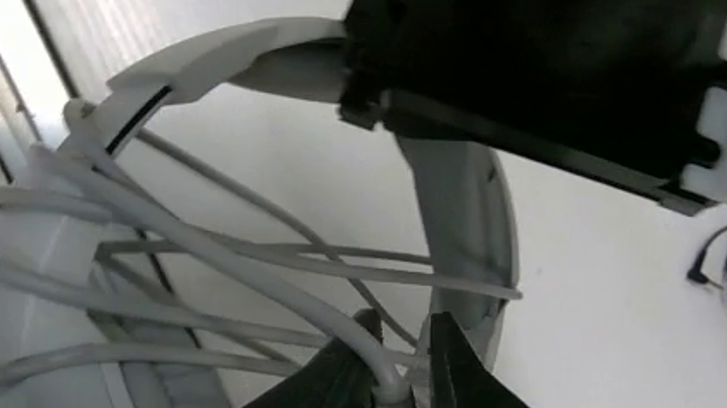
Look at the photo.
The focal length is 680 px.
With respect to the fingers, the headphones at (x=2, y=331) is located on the left.
